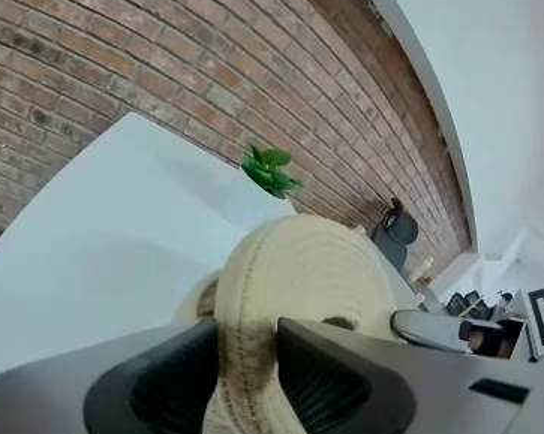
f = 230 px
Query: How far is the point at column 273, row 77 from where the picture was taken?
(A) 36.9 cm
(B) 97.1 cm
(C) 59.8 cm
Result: C
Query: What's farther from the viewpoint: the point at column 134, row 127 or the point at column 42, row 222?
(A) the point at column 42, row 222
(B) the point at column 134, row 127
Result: B
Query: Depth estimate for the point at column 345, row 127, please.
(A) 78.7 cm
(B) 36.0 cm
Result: A
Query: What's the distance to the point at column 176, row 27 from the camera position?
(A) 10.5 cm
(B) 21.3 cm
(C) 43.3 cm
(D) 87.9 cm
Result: C
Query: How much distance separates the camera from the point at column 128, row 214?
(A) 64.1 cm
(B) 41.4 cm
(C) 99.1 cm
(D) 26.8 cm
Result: D
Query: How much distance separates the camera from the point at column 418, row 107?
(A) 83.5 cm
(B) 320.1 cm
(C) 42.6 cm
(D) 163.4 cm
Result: A
